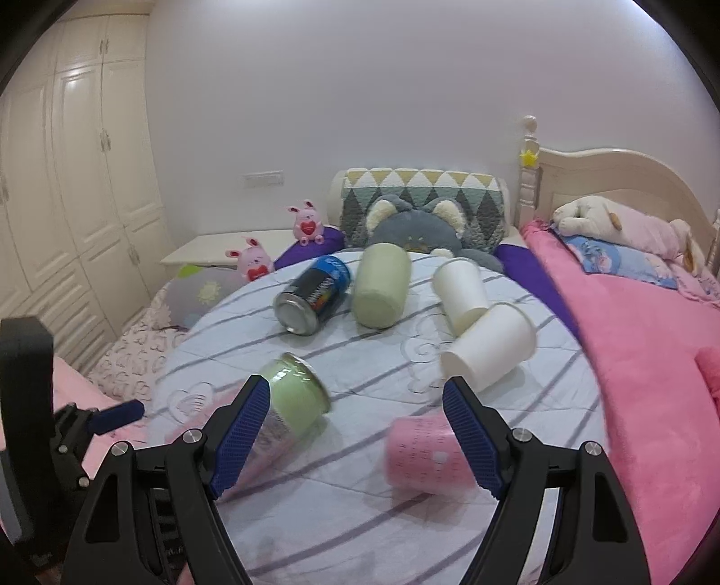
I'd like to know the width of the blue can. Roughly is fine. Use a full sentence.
The blue can is approximately 6 centimeters in width.
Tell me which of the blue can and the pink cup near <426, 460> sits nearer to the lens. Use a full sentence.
In this photo, of the blue can and the pink cup near <426, 460>, the one closer to the camera is the pink cup.
